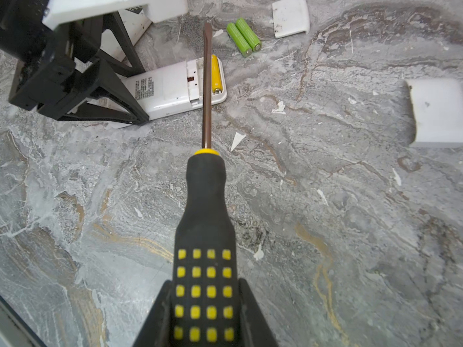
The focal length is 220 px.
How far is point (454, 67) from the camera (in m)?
0.183
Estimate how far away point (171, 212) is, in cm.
19.9
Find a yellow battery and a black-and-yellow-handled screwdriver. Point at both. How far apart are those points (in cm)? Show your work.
Yellow battery: pixel (219, 90), depth ≈ 21.7 cm
Black-and-yellow-handled screwdriver: pixel (206, 328), depth ≈ 6.3 cm
Offset across the image ≈ 11.4 cm
Depth offset = 21.7 - 6.3 = 15.4 cm
Total distance = √(offset across the image² + depth offset²) = √(11.4² + 15.4²) = 19.2 cm
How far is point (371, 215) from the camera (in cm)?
16.2
